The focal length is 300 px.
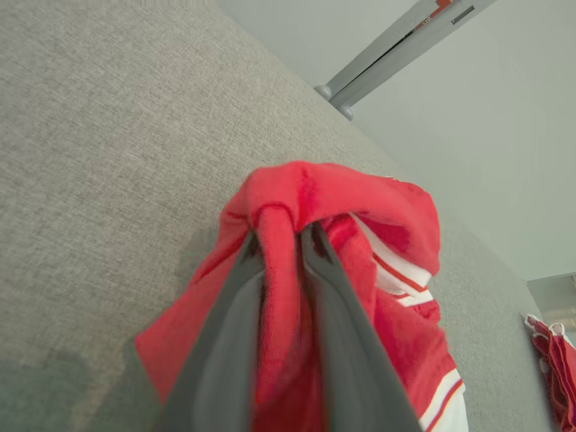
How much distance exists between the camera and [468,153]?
0.660 meters

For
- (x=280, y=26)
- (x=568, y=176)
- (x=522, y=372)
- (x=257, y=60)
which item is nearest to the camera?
(x=257, y=60)

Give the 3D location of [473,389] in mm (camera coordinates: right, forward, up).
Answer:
(162, 258, -151)

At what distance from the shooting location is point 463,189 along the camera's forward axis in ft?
2.461

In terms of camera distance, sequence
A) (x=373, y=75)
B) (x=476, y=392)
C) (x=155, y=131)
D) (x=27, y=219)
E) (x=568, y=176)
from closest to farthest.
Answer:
(x=27, y=219) < (x=155, y=131) < (x=476, y=392) < (x=373, y=75) < (x=568, y=176)

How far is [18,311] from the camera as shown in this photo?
9.2 centimetres

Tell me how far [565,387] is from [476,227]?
56.3cm

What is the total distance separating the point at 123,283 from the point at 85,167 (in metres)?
0.053

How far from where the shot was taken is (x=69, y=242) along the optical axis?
0.354ft

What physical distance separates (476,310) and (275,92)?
1.014 ft

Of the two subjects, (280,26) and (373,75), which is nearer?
(280,26)

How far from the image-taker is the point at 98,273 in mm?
110

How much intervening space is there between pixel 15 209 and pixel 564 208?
103.0 cm

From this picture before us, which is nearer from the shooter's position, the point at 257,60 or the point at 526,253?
the point at 257,60

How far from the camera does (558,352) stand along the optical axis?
0.389 meters

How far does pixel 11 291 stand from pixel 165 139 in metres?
0.092

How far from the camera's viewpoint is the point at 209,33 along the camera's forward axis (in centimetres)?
20.9

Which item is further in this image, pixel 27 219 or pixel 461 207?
pixel 461 207

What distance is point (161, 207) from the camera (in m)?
0.135

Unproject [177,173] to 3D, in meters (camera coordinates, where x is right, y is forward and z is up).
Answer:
(-0.057, 0.147, 0.022)

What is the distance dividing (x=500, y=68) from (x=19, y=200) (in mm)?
669

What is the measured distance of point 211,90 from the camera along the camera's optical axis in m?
0.185

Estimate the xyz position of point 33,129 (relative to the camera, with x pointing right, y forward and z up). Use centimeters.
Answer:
(-10.4, 11.2, 3.5)
